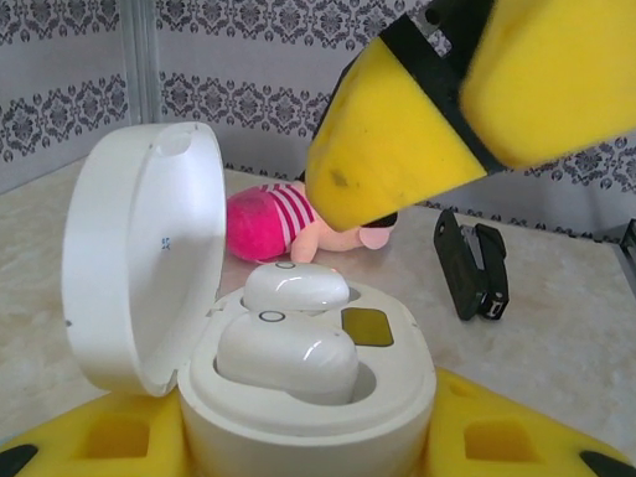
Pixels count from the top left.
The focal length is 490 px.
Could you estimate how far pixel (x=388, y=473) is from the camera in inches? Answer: 2.6 inches
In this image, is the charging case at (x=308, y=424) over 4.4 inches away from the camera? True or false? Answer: False
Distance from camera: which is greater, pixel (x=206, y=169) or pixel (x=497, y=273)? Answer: Pixel (x=497, y=273)
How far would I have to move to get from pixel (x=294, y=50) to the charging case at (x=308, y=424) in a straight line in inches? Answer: 26.8 inches
